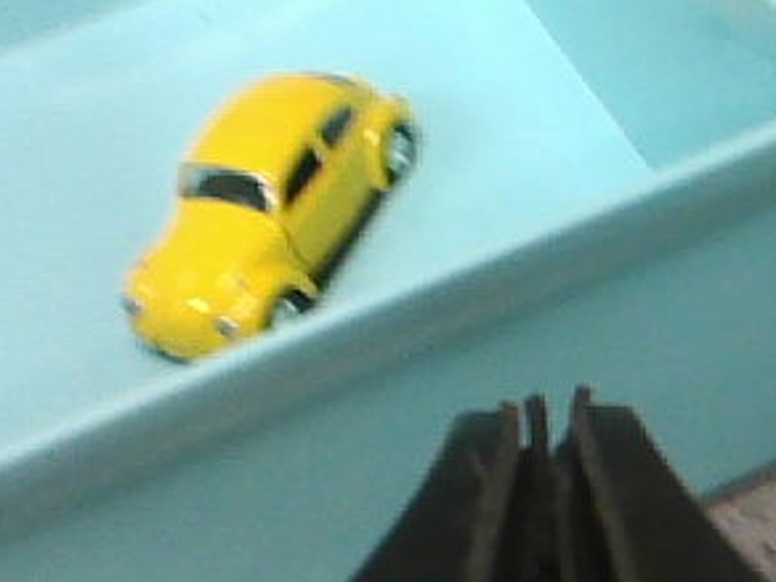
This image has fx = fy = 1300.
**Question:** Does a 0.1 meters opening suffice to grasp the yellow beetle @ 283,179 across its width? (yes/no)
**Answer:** Yes.

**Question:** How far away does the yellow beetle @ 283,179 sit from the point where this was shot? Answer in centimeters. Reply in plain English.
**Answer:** Along the camera's viewing axis, the yellow beetle @ 283,179 is 34.9 centimeters out.

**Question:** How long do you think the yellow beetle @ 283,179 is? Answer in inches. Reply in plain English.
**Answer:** The object referred to as the yellow beetle @ 283,179 is roughly 3.7 inches long.

